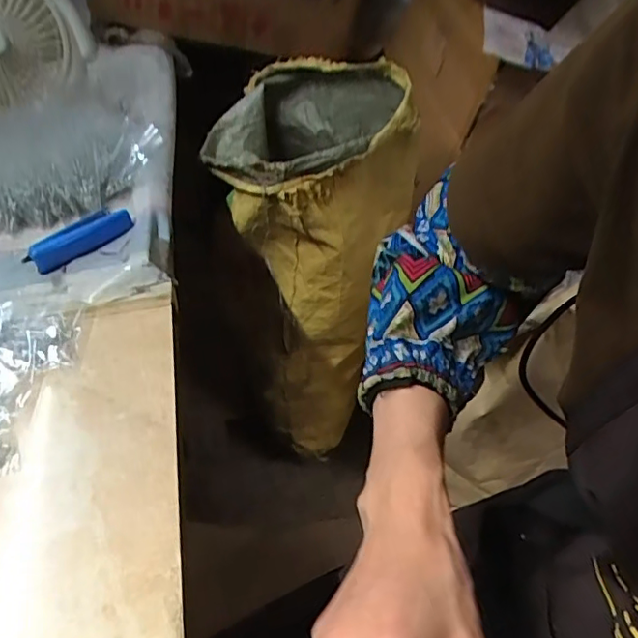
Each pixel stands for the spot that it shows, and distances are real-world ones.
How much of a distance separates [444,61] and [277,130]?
381mm

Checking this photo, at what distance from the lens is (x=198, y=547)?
1006mm

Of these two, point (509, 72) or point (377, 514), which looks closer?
point (377, 514)

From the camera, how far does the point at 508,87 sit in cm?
94.5

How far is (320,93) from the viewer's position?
92.0 cm

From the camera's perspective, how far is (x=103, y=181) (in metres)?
0.627

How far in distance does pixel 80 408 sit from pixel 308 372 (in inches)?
25.15

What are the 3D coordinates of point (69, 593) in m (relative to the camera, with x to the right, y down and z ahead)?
(-0.127, 0.139, 0.286)

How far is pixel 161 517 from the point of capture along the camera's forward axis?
31.6cm

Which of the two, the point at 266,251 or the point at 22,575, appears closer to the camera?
the point at 22,575

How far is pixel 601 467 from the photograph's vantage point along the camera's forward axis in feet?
0.919

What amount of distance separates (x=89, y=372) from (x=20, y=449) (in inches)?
2.92

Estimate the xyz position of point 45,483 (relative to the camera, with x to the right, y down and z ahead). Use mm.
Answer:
(-164, 99, 338)

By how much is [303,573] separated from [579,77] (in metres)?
0.980

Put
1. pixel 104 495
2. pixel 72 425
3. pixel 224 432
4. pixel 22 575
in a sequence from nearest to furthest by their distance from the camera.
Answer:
pixel 22 575 → pixel 104 495 → pixel 72 425 → pixel 224 432

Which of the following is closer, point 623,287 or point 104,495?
point 623,287

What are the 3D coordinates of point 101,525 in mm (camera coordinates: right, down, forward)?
(-122, 115, 314)

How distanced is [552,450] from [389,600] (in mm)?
785

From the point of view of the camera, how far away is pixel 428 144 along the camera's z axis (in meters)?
1.057

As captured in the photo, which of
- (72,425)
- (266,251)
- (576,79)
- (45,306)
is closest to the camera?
(576,79)

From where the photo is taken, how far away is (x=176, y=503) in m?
0.328

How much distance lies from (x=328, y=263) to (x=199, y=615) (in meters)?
0.636

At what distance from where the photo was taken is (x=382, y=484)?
31.1 centimetres
